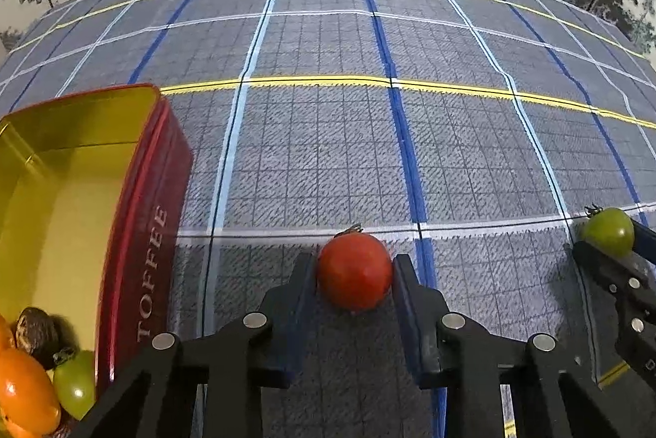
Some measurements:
Query: Need the farther of the red TOFFEE tin and the checked blue-grey tablecloth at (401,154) from the camera.
Result: the checked blue-grey tablecloth
Query: How wide does the hand have to open to take the red tomato?
Result: about 3.1 centimeters
Query: Taking depth into account, what's the distance between the red tomato at (355,277) and the checked blue-grey tablecloth?
Result: about 8.8 centimeters
Query: How far is the red tomato from where the picture was taken?
Result: about 10.8 centimeters
